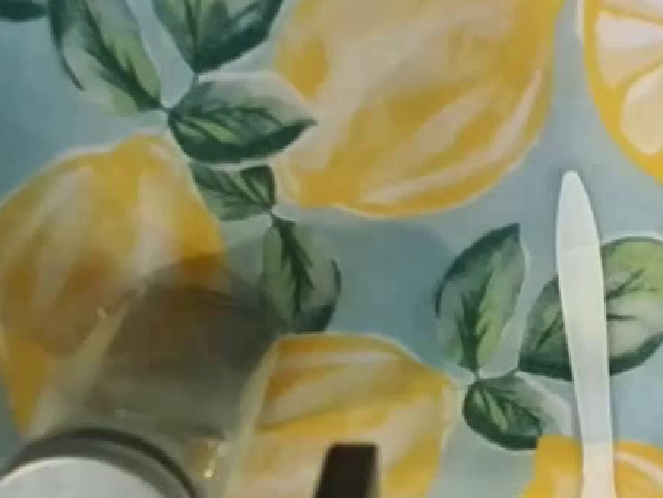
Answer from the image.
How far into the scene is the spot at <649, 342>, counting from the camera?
It's about 0.293m away.

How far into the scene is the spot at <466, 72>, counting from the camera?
It's about 0.280m away.

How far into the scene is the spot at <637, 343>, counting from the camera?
It's about 0.293m away.

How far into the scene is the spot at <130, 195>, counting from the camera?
It's about 0.298m away.

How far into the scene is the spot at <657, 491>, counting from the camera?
It's about 0.303m away.

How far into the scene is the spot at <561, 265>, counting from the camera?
It's about 0.290m away.

